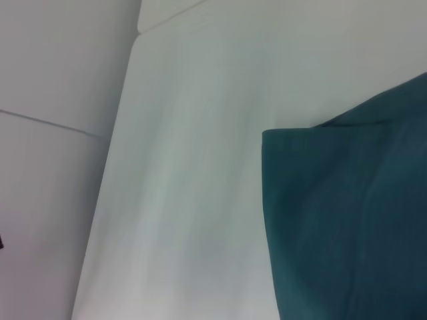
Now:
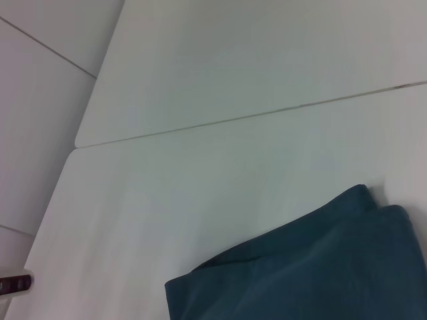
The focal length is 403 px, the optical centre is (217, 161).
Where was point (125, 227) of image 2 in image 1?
[205, 111]
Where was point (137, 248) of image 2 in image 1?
[223, 133]
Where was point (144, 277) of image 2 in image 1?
[235, 165]
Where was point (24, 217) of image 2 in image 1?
[97, 118]
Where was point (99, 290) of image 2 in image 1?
[183, 186]
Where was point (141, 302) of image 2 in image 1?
[234, 195]
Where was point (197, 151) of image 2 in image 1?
out of view
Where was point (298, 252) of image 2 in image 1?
out of view
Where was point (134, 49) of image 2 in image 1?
out of view
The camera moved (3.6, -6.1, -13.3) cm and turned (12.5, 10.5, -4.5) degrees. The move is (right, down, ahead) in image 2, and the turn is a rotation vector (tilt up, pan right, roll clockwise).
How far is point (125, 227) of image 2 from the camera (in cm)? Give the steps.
Same point in image 1: (205, 111)
Lens distortion: small
With the camera's turn undone = (205, 111) rotated by (-12.5, -10.5, 4.5) degrees = (130, 196)
Parallax in y = 196 - 227 = -31 px
Pixels from centre = 196 - 161 = 35 px
Depth = (focal length · move down - pixels from centre · move ahead) / parallax = (403 · (-6.1) - 35 · (-13.3)) / (-31) = (-2458.3 - (-465.5)) / (-31) = -1992.8 / (-31) = 64.3 cm
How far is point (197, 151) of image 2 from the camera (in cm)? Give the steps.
Same point in image 1: out of view, so can't triangulate
Depth by eye ≈ 59.6 cm
